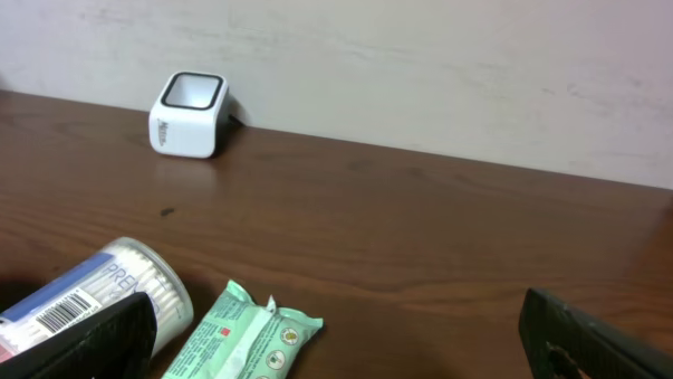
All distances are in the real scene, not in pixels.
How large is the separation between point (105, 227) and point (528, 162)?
2.037ft

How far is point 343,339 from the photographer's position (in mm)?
284

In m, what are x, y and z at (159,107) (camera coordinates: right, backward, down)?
(-0.237, -0.479, -0.109)

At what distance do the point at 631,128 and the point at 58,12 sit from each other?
0.92m

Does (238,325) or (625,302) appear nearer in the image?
(238,325)

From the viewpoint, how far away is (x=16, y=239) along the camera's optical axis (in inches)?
12.83

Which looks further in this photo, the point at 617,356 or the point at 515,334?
the point at 515,334

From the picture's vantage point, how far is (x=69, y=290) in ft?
0.65

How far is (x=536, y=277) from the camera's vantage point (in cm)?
37.9

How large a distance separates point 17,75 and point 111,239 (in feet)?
1.63

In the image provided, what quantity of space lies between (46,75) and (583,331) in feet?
2.62

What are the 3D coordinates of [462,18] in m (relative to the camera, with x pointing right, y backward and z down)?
(0.180, -0.517, -0.244)

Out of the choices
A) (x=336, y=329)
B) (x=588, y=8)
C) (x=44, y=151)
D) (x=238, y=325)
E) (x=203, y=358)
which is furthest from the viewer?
(x=588, y=8)

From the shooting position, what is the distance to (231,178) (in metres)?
0.47

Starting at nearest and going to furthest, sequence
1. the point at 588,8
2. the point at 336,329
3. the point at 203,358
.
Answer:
1. the point at 203,358
2. the point at 336,329
3. the point at 588,8

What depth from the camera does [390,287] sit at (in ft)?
1.11

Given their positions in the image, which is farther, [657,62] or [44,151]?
[657,62]

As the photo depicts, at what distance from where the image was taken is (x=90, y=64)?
0.59 metres

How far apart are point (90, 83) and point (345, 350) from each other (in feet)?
2.04

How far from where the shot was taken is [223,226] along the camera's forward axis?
1.258 feet

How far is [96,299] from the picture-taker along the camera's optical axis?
0.20m

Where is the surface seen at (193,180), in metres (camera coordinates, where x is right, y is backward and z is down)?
(-0.179, -0.452, -0.011)

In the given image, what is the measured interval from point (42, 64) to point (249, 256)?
1.820 ft
